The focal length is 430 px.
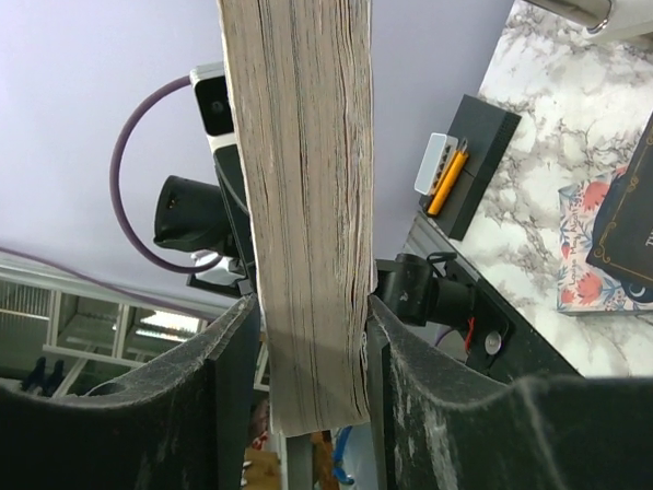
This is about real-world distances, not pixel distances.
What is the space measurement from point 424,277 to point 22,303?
2961 mm

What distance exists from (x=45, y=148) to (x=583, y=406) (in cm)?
87.7

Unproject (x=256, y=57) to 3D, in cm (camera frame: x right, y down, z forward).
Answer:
(-1.8, -4.8, 11.0)

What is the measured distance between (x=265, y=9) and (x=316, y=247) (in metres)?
0.06

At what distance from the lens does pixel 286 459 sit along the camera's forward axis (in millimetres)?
2376

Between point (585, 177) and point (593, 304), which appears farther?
point (585, 177)

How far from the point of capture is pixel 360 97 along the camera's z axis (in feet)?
0.38

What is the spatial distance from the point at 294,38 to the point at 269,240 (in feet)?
0.18

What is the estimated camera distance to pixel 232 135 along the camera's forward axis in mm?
290

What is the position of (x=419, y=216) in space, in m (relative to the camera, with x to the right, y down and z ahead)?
(0.183, -0.057, 0.845)

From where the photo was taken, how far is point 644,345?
0.35m

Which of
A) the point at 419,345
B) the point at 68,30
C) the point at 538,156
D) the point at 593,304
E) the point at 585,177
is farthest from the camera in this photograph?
the point at 68,30

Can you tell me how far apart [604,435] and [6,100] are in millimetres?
897

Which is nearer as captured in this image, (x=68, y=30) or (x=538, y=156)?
(x=538, y=156)

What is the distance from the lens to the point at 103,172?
75.4 centimetres

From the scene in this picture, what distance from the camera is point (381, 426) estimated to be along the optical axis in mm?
92

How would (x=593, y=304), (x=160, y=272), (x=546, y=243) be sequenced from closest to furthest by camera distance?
(x=593, y=304)
(x=546, y=243)
(x=160, y=272)

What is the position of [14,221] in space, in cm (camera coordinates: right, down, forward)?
(-56.5, -4.3, 76.7)

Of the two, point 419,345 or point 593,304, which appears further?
point 593,304

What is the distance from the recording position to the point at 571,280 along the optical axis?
410 millimetres

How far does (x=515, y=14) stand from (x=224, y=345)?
761 millimetres

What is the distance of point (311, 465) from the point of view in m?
2.49

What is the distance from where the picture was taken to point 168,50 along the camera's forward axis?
69.7 cm
